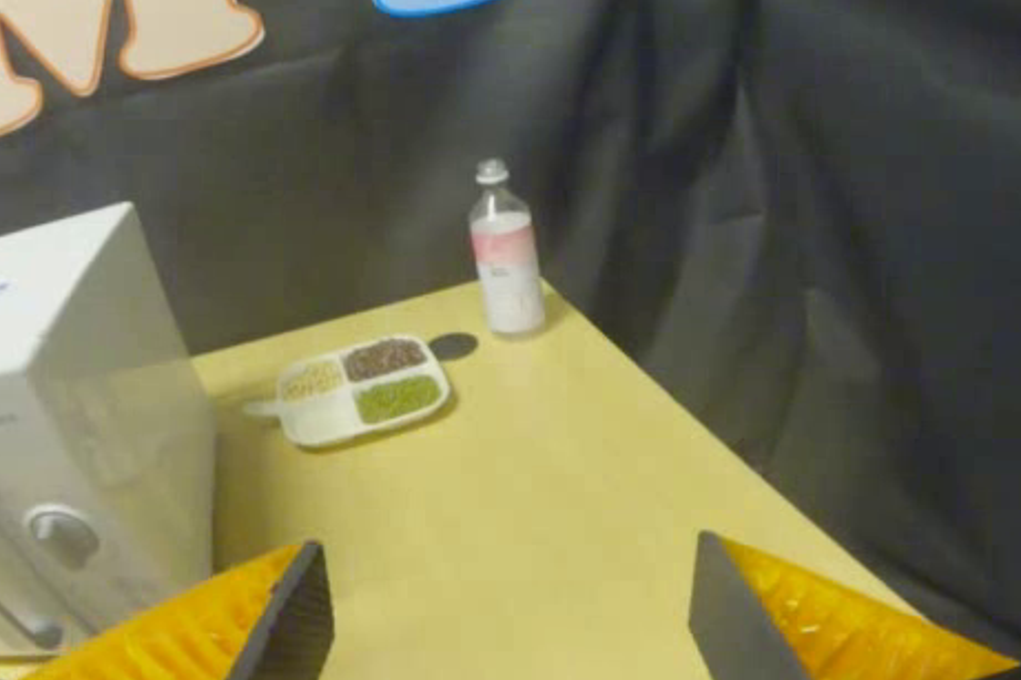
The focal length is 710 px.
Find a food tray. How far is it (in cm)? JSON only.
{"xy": [362, 386], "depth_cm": 66.0}
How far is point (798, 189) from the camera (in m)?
0.840
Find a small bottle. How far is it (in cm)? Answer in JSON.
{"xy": [506, 251], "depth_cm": 67.2}
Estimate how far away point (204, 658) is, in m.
0.090
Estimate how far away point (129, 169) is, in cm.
68.1
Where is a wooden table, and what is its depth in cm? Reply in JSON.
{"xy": [517, 599], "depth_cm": 40.6}
